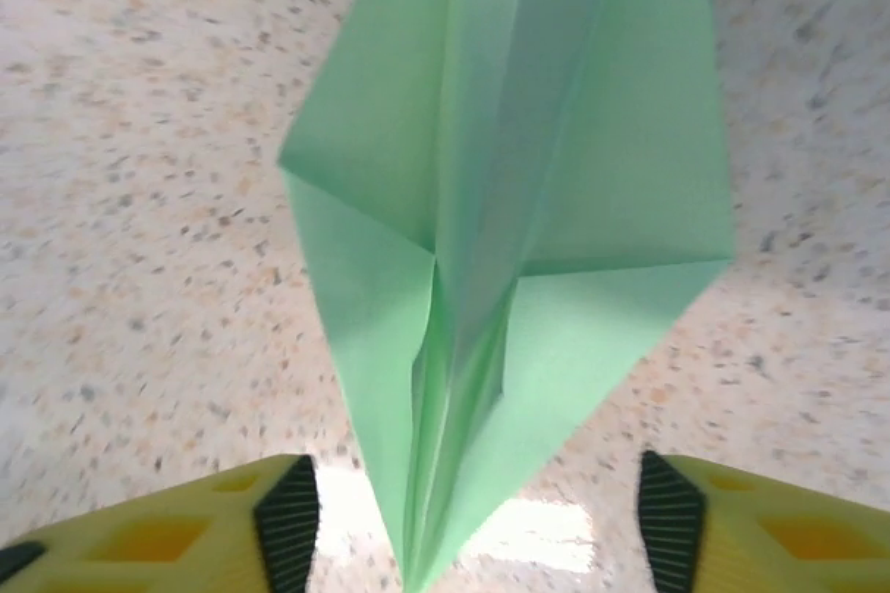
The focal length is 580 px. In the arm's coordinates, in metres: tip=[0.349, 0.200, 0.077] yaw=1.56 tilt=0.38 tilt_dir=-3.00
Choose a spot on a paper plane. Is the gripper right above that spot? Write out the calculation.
Paper plane: pixel (499, 206)
Spot straight below the gripper: (492, 382)
Offset right in the picture ≈ 0.002 m
Offset up in the picture ≈ 0.046 m
Picture right, in the arm's axes = (cos(yaw), sin(yaw)) = (cos(1.56), sin(1.56)) = (0.011, 1.000)
Picture up, in the arm's axes = (-sin(yaw), cos(yaw)) = (-1.000, 0.011)
Move = offset right × picture right + offset up × picture up = 0.002 × (0.011, 1.000) + 0.046 × (-1.000, 0.011) = (-0.046, 0.003) m
Target = tip + move = (0.349, 0.200) + (-0.046, 0.003) = (0.303, 0.203) m
Length of the move = √((-0.046)² + 0.003²) = 0.046 m
Lined up (within 0.02 m)? 0.046 ≥ 0.02, so no
